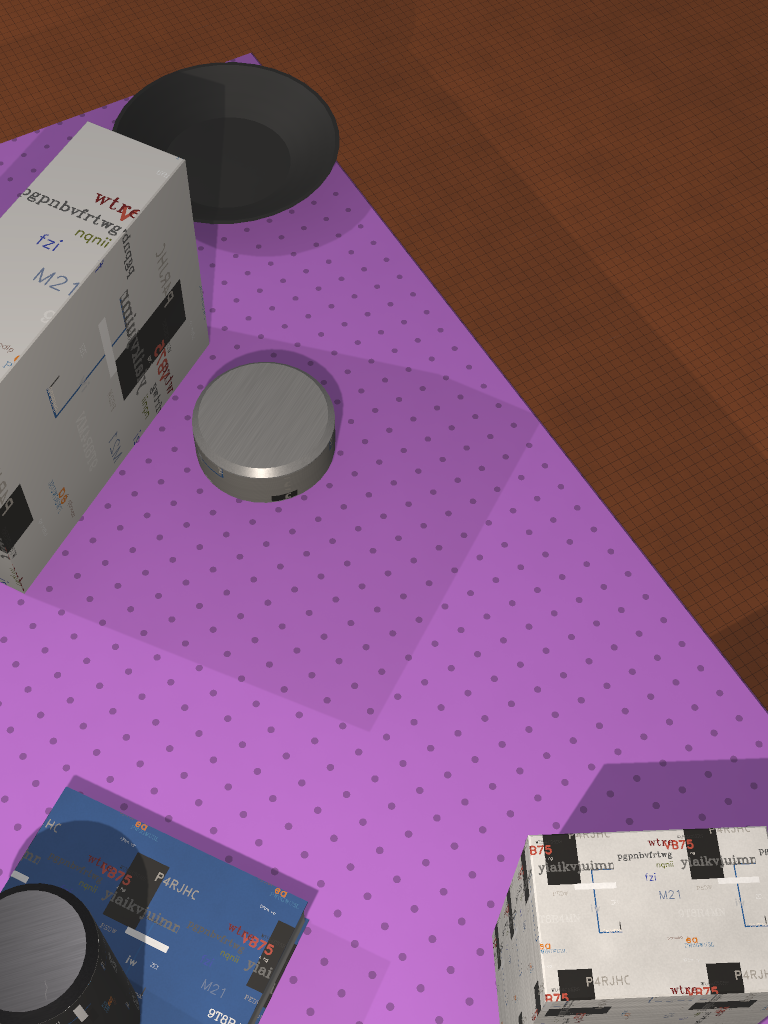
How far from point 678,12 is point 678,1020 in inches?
71.05

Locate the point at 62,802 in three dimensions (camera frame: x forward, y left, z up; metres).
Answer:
(0.682, 0.161, -0.145)

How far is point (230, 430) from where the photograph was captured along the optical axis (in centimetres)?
80.1

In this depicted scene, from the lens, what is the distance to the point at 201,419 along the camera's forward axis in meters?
0.805

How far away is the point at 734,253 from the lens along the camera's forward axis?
5.906 ft

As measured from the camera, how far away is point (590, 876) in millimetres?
543

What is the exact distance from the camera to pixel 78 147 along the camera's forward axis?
0.744m

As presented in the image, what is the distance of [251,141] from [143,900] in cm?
55.0

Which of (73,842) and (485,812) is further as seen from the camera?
(485,812)

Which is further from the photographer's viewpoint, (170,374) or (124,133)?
(124,133)

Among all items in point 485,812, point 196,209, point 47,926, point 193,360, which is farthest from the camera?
point 196,209

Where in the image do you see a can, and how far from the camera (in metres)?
(264, 431), 0.801 metres

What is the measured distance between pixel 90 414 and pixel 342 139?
1225mm

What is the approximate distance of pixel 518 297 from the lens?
1751mm

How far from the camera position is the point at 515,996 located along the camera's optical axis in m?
0.603

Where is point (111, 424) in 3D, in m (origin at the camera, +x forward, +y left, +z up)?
(0.793, 0.159, 0.051)

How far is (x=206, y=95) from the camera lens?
98.2cm

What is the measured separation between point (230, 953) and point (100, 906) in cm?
6.7
